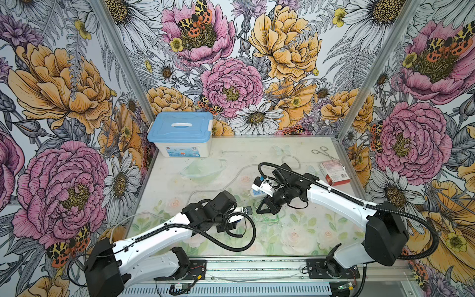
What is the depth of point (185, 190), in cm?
99.8
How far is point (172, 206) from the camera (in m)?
0.933
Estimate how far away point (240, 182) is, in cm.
101.8
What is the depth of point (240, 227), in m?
0.865
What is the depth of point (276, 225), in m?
0.876
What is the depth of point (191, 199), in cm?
95.3
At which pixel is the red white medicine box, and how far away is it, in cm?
(335, 174), 100.2 cm
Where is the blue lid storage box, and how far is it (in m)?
(176, 140), 0.990 m
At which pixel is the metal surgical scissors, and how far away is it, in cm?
(324, 149), 117.1 cm
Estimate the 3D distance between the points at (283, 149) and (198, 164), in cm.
52.8
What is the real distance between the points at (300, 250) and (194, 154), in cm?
72.7
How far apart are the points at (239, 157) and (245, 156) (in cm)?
3.7
